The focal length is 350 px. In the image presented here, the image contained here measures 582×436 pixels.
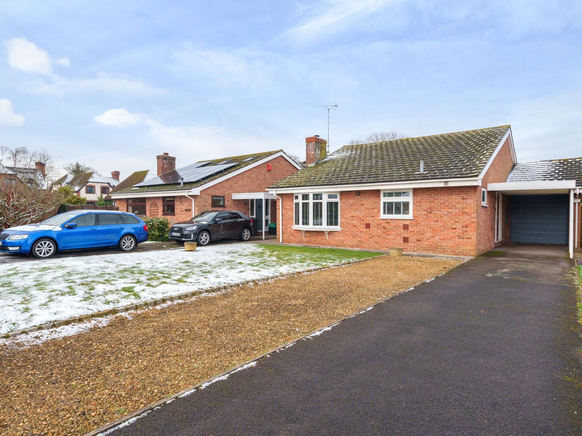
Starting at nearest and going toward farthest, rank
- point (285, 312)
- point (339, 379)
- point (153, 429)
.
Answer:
point (153, 429), point (339, 379), point (285, 312)

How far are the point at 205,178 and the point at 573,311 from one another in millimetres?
16447

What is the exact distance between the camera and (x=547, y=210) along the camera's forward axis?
634 inches

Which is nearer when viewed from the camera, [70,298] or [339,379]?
[339,379]

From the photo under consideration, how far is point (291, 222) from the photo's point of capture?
1616 cm

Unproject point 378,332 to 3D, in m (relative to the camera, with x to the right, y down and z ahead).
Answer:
(1.16, 1.51, 4.55)

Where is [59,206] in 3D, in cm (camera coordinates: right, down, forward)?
(-1202, -59, 1799)

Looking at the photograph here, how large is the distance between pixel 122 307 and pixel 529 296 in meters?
7.17

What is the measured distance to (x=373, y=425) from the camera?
256 cm

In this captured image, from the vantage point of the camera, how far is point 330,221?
48.4ft

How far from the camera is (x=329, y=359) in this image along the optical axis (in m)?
3.71

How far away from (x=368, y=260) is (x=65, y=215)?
10216 mm

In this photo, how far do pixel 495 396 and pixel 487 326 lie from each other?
2.04 meters

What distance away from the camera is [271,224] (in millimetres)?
20962

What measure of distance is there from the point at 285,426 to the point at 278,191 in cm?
1401

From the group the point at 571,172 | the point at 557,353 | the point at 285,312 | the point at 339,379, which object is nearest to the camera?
the point at 339,379

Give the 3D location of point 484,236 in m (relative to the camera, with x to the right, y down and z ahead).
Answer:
(7.10, 0.69, 12.60)

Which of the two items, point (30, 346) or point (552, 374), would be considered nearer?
point (552, 374)

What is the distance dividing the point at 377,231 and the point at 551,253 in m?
6.16

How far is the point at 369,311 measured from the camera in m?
5.44

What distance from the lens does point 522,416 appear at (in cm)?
270

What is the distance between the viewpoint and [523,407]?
2.81m

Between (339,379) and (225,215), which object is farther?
(225,215)
